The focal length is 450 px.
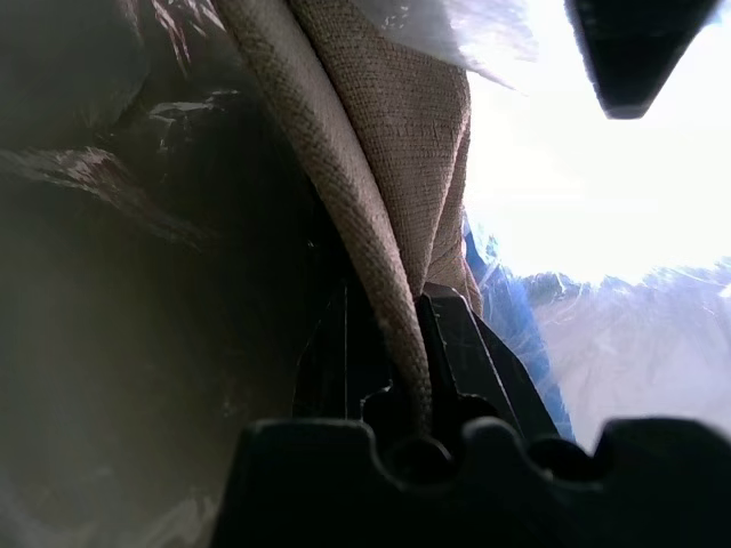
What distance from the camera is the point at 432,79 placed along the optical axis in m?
0.084

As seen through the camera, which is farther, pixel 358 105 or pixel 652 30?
pixel 358 105

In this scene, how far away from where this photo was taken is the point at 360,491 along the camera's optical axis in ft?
0.172

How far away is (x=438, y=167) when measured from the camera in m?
0.084

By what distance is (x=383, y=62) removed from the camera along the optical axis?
7.8 cm

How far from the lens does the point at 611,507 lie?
0.167 feet

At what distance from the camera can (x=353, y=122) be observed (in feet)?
0.243

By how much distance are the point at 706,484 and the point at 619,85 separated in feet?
0.168

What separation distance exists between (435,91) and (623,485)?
6.9 cm

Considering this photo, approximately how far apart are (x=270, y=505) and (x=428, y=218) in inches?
2.12

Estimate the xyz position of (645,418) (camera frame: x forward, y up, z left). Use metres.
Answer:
(0.060, -0.020, -0.039)

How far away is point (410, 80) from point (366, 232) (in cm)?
3.4

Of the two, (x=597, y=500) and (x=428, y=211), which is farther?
(x=428, y=211)

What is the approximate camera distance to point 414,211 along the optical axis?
0.081 m

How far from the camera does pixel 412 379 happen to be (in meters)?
0.065

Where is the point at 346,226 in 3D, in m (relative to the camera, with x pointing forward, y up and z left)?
(0.065, 0.007, 0.002)
